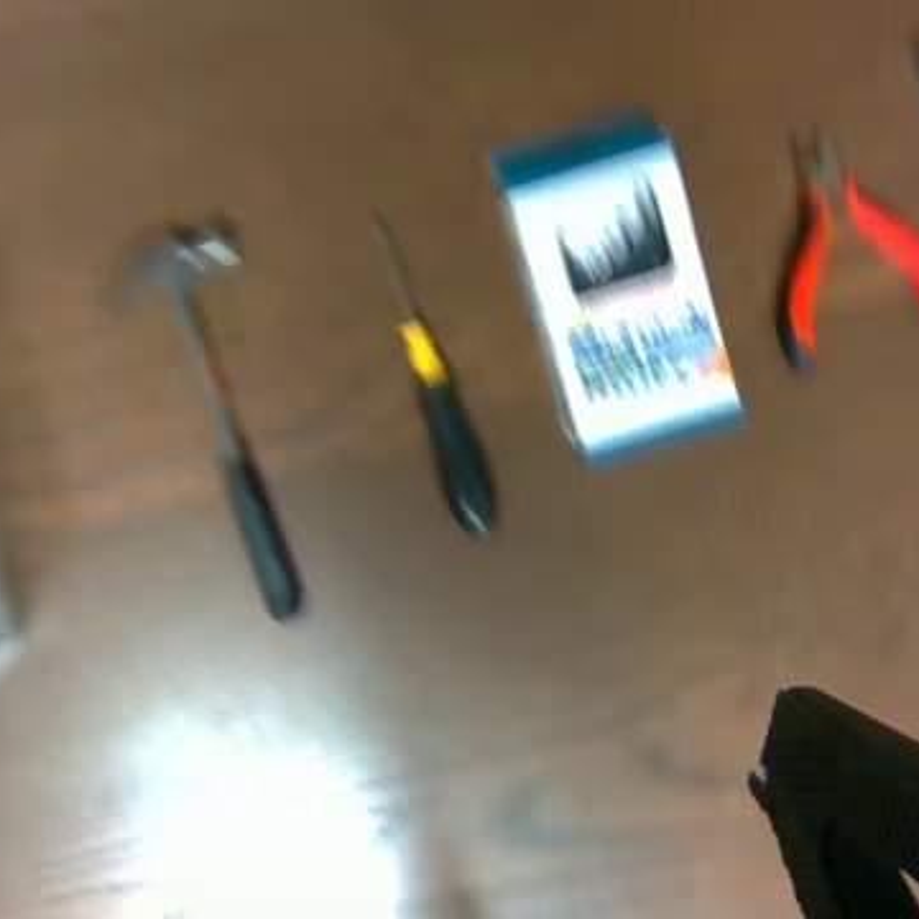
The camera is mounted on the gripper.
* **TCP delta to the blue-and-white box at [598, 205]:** 104mm to the right, 20mm up, 308mm forward
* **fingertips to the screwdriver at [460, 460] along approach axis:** 273mm
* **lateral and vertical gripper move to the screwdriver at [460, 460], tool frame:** 44mm to the right, 88mm down
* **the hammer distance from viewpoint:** 381mm
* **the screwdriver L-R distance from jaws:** 44mm to the right
